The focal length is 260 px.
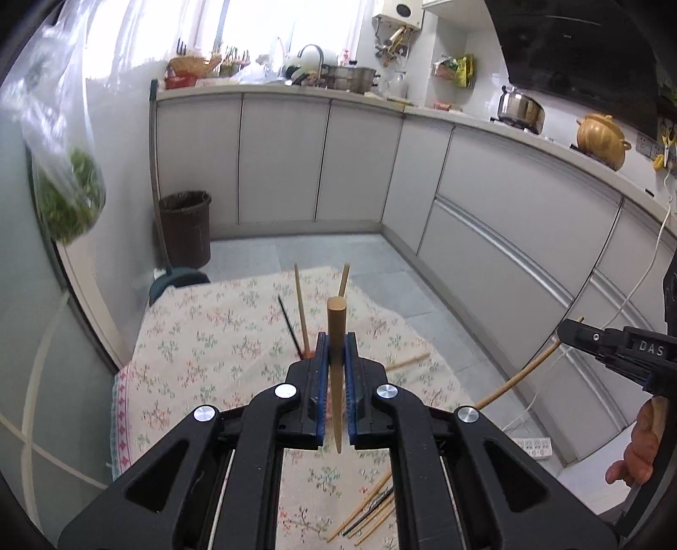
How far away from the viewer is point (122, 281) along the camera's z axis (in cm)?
61.5

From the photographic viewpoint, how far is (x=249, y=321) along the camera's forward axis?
0.509 m

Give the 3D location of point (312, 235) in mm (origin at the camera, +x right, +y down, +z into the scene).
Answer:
(-147, -230, 1428)

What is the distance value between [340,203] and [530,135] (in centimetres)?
100.9

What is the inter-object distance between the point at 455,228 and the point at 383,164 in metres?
0.575

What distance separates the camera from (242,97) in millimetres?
878

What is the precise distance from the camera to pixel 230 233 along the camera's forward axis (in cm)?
125.5

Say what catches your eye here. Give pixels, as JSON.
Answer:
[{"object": "wooden chopstick", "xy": [337, 308]}]

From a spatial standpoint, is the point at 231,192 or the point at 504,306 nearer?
the point at 504,306

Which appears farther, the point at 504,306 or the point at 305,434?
the point at 504,306

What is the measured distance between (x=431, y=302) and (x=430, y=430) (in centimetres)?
110.8

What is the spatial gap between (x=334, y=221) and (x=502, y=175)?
3.040 feet

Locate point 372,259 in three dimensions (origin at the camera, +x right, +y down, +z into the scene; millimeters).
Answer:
(171, -89, 1325)

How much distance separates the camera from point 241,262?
1147mm

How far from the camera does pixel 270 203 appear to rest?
124.0 cm

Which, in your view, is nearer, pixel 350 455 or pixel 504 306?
pixel 350 455

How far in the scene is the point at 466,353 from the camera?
2.847ft

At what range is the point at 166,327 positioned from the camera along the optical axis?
1.466 feet
